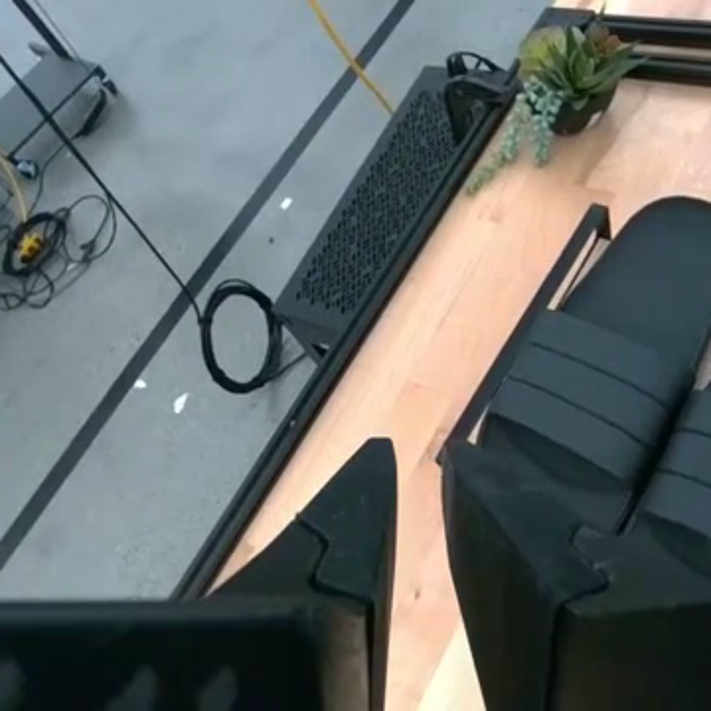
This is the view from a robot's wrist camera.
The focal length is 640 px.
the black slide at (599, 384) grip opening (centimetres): 8.2
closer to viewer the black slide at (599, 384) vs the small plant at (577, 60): black slide
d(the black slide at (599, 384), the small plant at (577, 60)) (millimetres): 421
